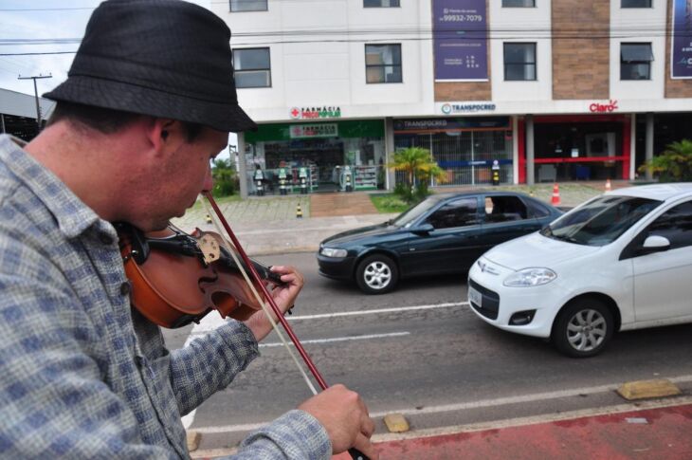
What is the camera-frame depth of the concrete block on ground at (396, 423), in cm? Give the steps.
Edges: (384, 423), (409, 423)
True span across the line of sight ~ 18.8 cm
Apparent span = 409 - 384 = 25 px
Focal length ~ 530 px
Depth = focal length * true span / apparent span = 530 * 18.8 / 25 = 398.6 cm
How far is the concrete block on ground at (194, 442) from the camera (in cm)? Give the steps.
Edges: (193, 430), (193, 451)
True span across the line of sight ~ 15.5 cm
Apparent span = 451 - 430 = 21 px
Depth = focal length * true span / apparent span = 530 * 15.5 / 21 = 391.2 cm
